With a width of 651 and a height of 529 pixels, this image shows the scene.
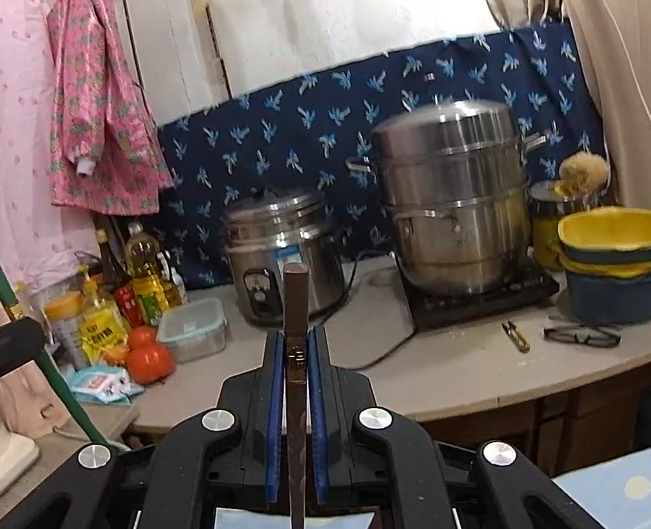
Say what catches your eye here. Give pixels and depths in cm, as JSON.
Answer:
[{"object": "brown chopstick", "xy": [295, 320], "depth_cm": 10.9}]

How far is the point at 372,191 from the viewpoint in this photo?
1.01 metres

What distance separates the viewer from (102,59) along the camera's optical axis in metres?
0.83

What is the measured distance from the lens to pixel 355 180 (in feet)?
3.30

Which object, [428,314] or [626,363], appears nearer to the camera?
[626,363]

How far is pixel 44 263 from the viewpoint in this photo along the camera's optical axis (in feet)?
2.82

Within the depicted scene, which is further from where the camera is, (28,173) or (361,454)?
(28,173)

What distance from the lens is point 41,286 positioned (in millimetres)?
840

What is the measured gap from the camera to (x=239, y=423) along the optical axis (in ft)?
0.25

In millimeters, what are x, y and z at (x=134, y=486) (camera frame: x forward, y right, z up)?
(61, -35, -42)

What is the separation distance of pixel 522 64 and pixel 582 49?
173mm

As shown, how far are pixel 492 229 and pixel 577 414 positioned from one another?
0.39 meters

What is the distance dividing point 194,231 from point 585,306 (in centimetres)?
100.3

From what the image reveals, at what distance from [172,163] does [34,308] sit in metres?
0.55

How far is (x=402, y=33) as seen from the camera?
959mm

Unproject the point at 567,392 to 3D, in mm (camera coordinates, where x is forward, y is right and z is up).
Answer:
(610, 444, -236)

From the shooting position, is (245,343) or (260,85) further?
(260,85)

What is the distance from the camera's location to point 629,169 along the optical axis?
726 mm
